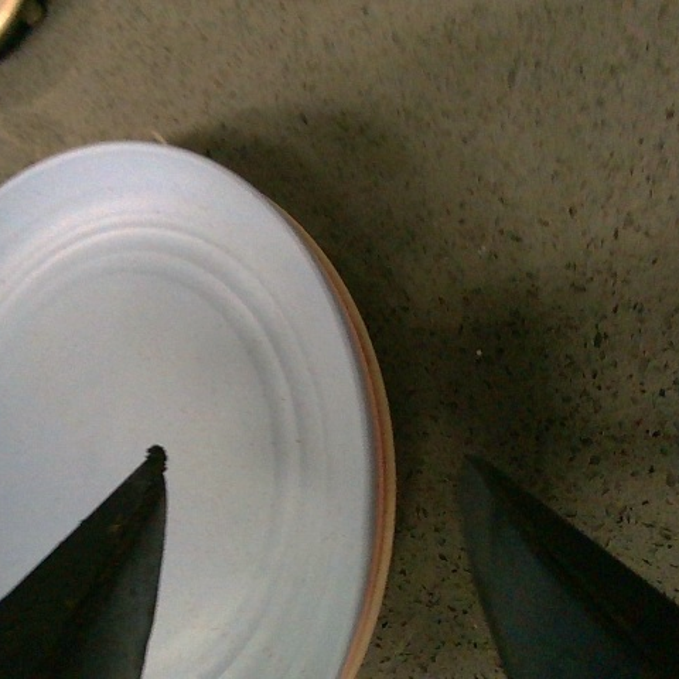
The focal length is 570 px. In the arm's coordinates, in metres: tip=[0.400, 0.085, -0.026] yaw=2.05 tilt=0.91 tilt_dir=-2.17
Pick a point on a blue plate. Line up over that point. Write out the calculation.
Blue plate: pixel (91, 410)
Spot straight below the gripper: (385, 477)
Gap right in the image ~ -0.115 m
Gap up in the image ~ 0.024 m
Image right, in the arm's axes = (cos(yaw), sin(yaw)) = (cos(2.05), sin(2.05)) = (-0.461, 0.887)
Image up, in the arm's axes = (-sin(yaw), cos(yaw)) = (-0.887, -0.461)
Move = gap right * image right + gap up * image up = -0.115 * (-0.461, 0.887) + 0.024 * (-0.887, -0.461) = (0.032, -0.113) m
Goal = tip + move = (0.400, 0.085) + (0.032, -0.113) = (0.432, -0.028) m
Length of the move = sqrt(0.032**2 + (-0.113)**2) = 0.117 m
Lined up before moving (within 0.02 m)? 0.117 >= 0.02, so no
